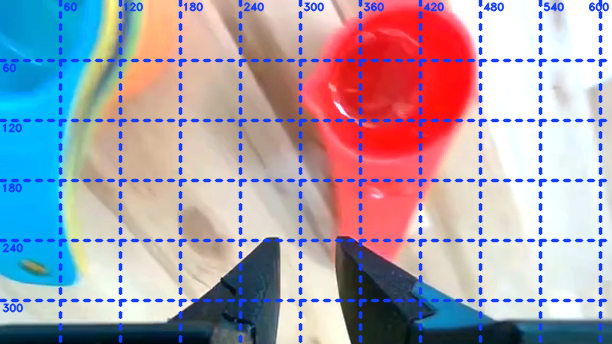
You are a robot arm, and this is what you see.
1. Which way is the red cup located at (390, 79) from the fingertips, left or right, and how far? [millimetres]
right by 37
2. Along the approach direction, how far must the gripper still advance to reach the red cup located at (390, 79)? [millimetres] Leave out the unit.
60
